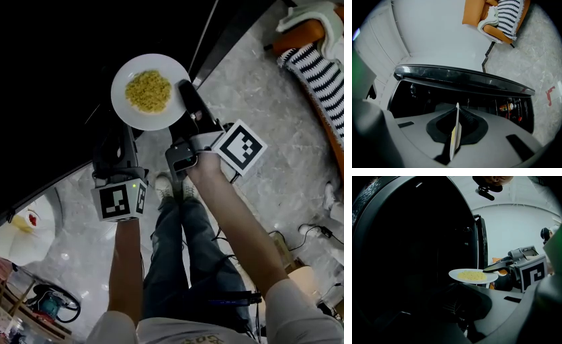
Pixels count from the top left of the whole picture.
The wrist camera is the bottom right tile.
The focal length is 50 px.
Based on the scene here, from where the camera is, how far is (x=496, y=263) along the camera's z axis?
0.14m

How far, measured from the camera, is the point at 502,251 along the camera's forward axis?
1.06 meters

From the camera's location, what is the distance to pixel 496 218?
3.520 ft

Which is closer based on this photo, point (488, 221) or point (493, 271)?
point (493, 271)

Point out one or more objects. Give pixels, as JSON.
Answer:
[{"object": "plate", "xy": [472, 275]}]

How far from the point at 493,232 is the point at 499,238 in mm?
251

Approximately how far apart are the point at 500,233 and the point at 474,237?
1498mm

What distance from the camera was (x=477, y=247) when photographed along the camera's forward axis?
0.862 feet

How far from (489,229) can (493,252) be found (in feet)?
2.34

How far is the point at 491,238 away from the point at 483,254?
1402mm

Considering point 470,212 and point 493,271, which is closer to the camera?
point 493,271

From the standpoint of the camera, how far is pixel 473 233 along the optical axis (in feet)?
0.86

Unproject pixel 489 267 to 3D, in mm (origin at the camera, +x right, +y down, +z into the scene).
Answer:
(111, 28, 158)

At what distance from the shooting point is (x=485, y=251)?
25.3cm

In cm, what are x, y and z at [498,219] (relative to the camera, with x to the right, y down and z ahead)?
(125.9, -124.3, 103.8)

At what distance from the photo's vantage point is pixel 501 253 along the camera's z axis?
3.557 ft

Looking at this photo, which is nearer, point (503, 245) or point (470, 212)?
point (470, 212)

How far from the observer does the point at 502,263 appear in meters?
0.12
